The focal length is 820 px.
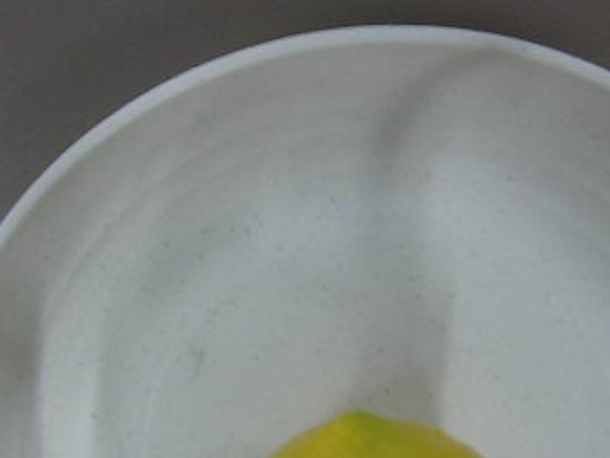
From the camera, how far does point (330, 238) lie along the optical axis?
0.601ft

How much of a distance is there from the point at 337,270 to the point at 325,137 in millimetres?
30

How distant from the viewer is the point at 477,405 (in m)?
0.187

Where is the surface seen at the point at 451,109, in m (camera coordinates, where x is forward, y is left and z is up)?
(0.170, -0.030, 0.025)

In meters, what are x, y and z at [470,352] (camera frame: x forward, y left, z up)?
(0.186, -0.038, -0.028)

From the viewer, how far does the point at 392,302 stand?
0.185 m

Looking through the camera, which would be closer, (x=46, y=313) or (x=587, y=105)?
(x=587, y=105)

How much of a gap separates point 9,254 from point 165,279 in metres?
0.034

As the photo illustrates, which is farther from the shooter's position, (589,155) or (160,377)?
(160,377)

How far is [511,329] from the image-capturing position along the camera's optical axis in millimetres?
184

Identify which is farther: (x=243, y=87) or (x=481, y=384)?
(x=481, y=384)

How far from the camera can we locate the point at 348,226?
0.599 feet

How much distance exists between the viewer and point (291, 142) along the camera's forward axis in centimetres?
17.7

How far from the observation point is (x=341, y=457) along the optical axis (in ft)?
0.478

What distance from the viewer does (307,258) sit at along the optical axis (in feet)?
0.605

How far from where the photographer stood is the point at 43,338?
183 mm

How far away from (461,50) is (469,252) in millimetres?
47

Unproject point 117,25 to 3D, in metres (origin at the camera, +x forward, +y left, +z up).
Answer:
(0.184, 0.041, 0.044)

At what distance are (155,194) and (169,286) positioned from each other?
0.072ft
